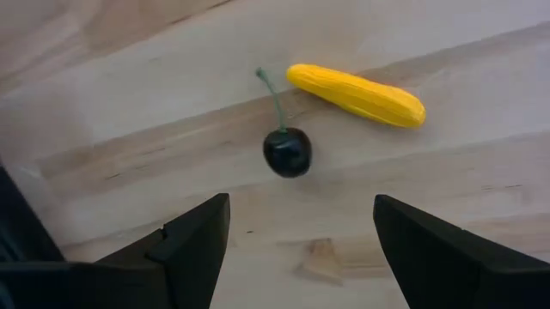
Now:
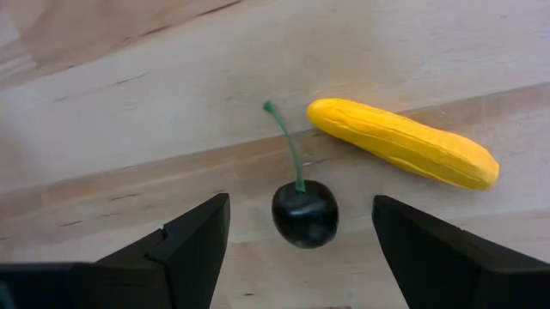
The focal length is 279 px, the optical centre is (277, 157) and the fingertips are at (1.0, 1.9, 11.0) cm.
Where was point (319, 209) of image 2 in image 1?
[296, 143]
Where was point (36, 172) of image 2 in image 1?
[84, 135]
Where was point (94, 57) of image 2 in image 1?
[134, 43]
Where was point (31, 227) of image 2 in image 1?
[80, 181]
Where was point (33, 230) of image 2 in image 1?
[81, 184]
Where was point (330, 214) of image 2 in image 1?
[304, 147]
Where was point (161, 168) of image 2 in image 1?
[183, 125]
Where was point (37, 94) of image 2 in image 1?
[90, 73]
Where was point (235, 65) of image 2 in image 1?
[237, 45]
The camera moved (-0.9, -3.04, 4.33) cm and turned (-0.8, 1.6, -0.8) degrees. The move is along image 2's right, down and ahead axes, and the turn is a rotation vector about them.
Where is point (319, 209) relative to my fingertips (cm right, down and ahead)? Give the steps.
Match in image 1: (296, 143)
Lens distortion: small
With the camera's turn undone = (296, 143) rotated by (0.8, -1.6, 0.8) degrees = (288, 139)
Shift in y = 139 - 209 = -70 px
Pixels from centre = 139 - 157 = -18 px
Depth = (focal length * move down - pixels from centre * move ahead) / shift = (279 * (-3.04) - (-18) * 4.33) / (-70) = (-848.16 - (-77.94)) / (-70) = -770.22 / (-70) = 11.0 cm
Right of the camera = (x - centre x) * depth / focal length = (319 - 277) * 11.0 / 279 = 1.7 cm
Down from the camera = (y - centre y) * depth / focal length = (209 - 157) * 11.0 / 279 = 2.1 cm
From the fingertips = (right, down, depth) - fingertips = (1.7, 2.1, 11.0) - (1.0, 1.9, 11.0) = (0.7, 0.2, 0.0) cm
Between the fingers? yes
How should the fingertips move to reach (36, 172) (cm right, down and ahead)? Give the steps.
Match in image 1: (84, 135)
Lens distortion: small
With the camera's turn undone = (84, 135) rotated by (0.8, -1.6, 0.8) degrees = (72, 128)
Shift in y = 128 - 172 = -44 px
Pixels from centre = 128 - 157 = -29 px
Depth = (focal length * move down - pixels from centre * move ahead) / shift = (279 * (-3.04) - (-29) * 4.33) / (-44) = (-848.16 - (-125.57)) / (-44) = -722.59 / (-44) = 16.4 cm
Right of the camera: about -14.4 cm
Down from the camera: about 0.9 cm
From the fingertips = (right, down, depth) - fingertips = (-14.4, 0.9, 16.4) - (1.0, 1.9, 11.0) = (-15.4, -1.0, 5.4) cm
Between the fingers? no
